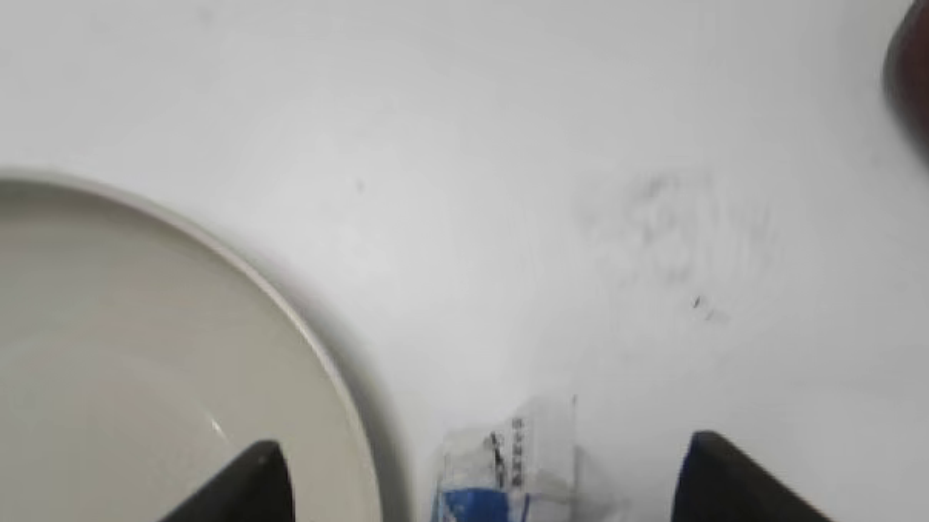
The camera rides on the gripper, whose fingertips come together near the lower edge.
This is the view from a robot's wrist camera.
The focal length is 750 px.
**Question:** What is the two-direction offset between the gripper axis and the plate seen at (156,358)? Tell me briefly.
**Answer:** It's 9.3 centimeters left and 2.1 centimeters down.

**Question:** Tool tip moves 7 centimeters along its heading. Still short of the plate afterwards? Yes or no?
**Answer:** yes

